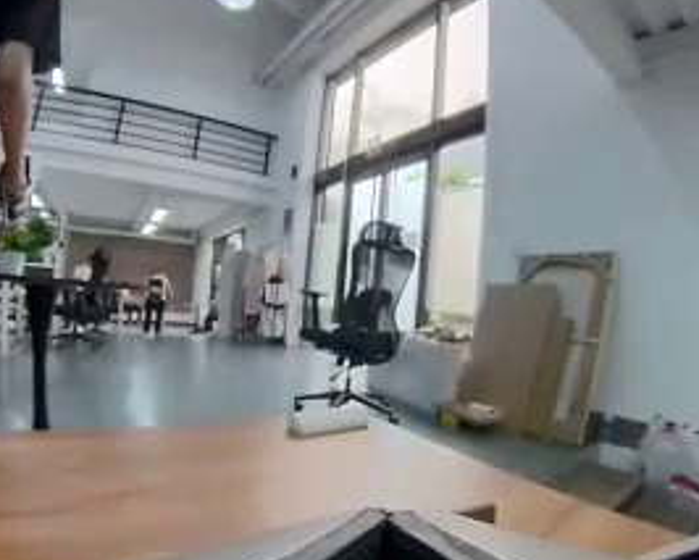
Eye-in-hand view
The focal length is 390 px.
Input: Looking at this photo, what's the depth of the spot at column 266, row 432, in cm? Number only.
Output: 72.5
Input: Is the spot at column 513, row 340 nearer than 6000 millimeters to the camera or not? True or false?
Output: True
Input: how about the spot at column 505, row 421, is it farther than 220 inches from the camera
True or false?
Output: False
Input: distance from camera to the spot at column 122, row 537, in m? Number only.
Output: 0.341
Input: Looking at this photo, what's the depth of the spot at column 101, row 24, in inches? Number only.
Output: 196.5
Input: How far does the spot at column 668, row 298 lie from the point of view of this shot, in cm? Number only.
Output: 191.5
